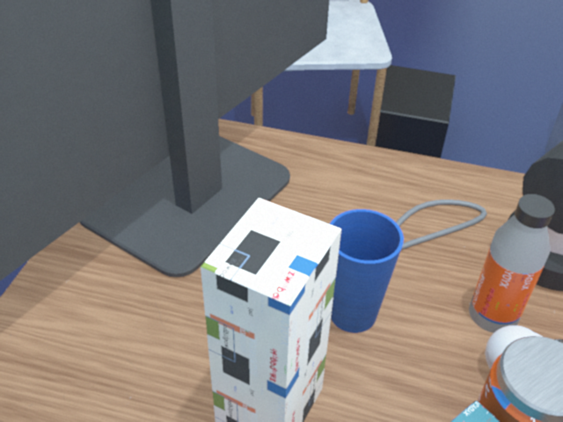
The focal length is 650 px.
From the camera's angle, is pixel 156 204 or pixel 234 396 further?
pixel 156 204

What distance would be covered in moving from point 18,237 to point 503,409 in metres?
0.42

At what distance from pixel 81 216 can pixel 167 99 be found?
143mm

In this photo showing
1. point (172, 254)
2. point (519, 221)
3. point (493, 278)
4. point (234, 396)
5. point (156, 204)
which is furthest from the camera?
point (156, 204)

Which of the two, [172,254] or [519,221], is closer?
[519,221]

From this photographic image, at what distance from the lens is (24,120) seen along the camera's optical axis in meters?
0.52

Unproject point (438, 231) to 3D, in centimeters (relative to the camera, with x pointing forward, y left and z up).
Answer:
(73.4, -17.8, -2.3)

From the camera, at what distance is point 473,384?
598 millimetres

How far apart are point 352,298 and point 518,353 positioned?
155 mm

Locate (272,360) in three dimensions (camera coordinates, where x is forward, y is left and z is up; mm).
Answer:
(450, 6, -104)

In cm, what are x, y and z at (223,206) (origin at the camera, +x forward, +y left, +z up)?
(75.2, 6.8, 0.6)

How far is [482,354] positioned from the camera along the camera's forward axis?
0.62m

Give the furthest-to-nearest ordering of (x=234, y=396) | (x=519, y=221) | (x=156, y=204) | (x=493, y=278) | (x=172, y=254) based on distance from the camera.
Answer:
(x=156, y=204) → (x=172, y=254) → (x=493, y=278) → (x=519, y=221) → (x=234, y=396)

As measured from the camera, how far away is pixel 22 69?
49.7 cm

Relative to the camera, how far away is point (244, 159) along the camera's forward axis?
0.82 m

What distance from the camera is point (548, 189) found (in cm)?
62.5

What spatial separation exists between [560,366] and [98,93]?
44.3 cm

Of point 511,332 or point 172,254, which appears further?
point 172,254

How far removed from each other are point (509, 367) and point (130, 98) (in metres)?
0.41

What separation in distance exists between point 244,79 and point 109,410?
40.1 cm

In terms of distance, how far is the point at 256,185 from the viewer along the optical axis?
2.562 ft

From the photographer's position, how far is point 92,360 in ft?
1.99

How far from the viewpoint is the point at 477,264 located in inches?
27.87
